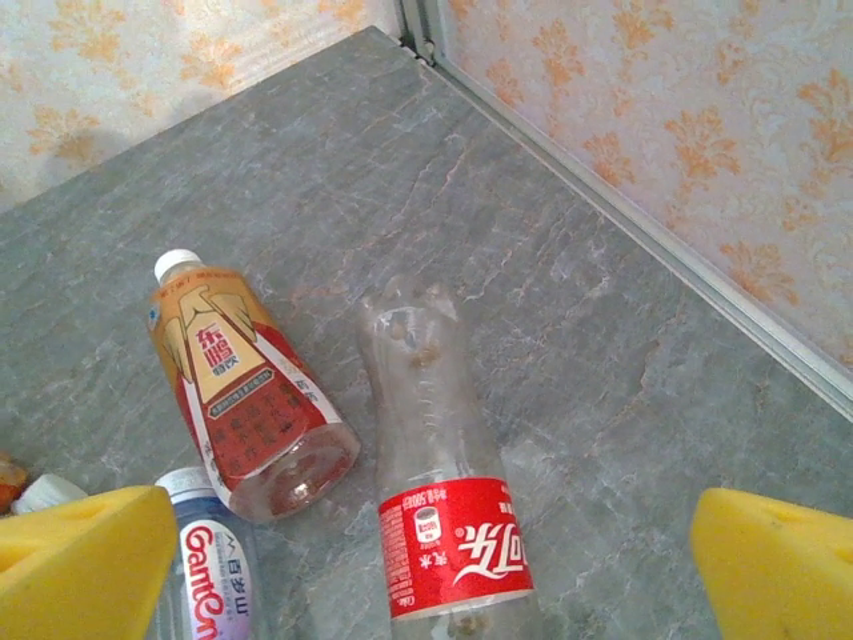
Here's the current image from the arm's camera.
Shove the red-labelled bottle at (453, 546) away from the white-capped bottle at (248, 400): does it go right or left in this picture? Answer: right
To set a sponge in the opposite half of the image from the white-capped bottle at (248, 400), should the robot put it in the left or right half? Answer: right
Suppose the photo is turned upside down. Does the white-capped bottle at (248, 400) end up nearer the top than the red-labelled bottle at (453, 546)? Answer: no
